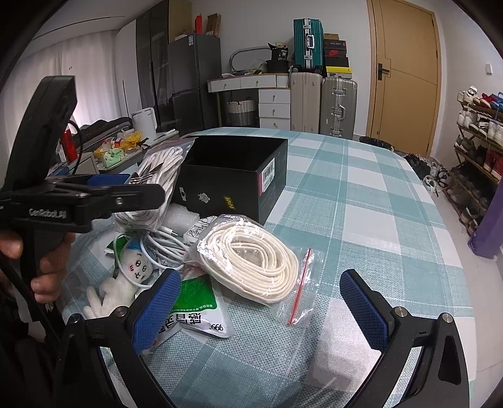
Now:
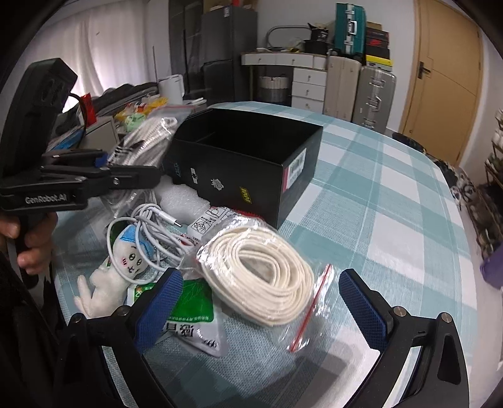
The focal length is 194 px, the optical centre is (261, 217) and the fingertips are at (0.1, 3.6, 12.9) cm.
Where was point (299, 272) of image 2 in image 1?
[284, 255]
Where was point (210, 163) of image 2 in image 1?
[196, 179]
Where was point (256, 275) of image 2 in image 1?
[248, 261]
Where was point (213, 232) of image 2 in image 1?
[207, 230]
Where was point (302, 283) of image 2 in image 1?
[288, 263]
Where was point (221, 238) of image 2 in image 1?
[214, 234]
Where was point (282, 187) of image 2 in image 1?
[258, 191]
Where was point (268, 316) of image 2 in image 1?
[265, 293]
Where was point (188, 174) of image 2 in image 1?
[178, 193]
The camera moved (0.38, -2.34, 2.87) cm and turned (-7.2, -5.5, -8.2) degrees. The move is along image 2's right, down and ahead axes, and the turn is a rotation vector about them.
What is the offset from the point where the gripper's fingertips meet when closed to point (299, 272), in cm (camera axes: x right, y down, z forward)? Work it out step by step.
Same point in image 1: (284, 255)
Lens distortion: small
Corrected for the turn = (284, 255) rotated by (7.2, 5.5, 8.2) degrees = (299, 235)
Disparity in y = 235 - 272 = -37 px
Pixels from centre = 235 - 217 = 18 px
Depth = (focal length * move down - pixels from centre * move ahead) / disparity = (194 * (-2.34) - 18 * 2.87) / (-37) = (-453.96 - 51.66) / (-37) = -505.62 / (-37) = 13.7 cm
Right of the camera ≈ 2.9 cm
Down from the camera ≈ 4.1 cm
Offset = (right, down, depth) - fingertips = (2.9, 4.1, 13.7) - (0.1, 3.6, 12.9) = (2.8, 0.5, 0.8) cm
Between the fingers? maybe
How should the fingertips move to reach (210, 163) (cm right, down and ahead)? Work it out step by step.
Same point in image 1: (196, 179)
Lens distortion: small
Corrected for the turn = (196, 179) rotated by (7.2, 5.5, 8.2) degrees = (222, 147)
Disparity in y = 147 - 163 = -16 px
Pixels from centre = 147 - 217 = -70 px
Depth = (focal length * move down - pixels from centre * move ahead) / disparity = (194 * (-2.34) - (-70) * 2.87) / (-16) = (-453.96 - (-200.9)) / (-16) = -253.06 / (-16) = 15.8 cm
Right of the camera ≈ -4.3 cm
Down from the camera ≈ -4.7 cm
Offset = (right, down, depth) - fingertips = (-4.3, -4.7, 15.8) - (0.1, 3.6, 12.9) = (-4.4, -8.3, 2.9) cm
Between the fingers? no
